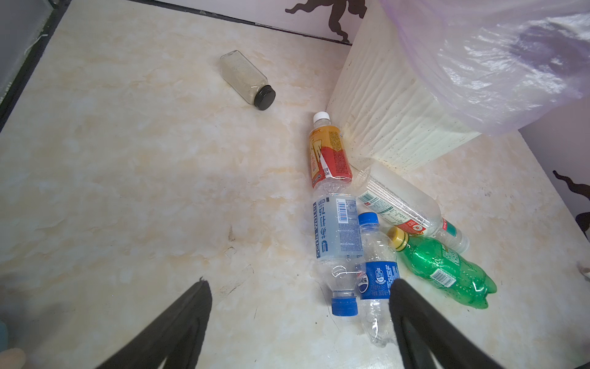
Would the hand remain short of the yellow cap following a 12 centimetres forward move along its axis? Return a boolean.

true

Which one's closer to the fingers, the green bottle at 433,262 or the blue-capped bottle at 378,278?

Go with the blue-capped bottle.

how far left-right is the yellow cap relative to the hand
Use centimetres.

14.9 centimetres right, approximately.

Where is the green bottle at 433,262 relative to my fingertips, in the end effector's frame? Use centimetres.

The TCP reaches the green bottle at 433,262 after a tool-frame translation of 19.2 centimetres right, 14.2 centimetres down and 14.7 centimetres forward.

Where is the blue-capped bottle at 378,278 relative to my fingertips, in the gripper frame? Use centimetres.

Move 10.2 centimetres right, 13.6 centimetres down and 11.6 centimetres forward.

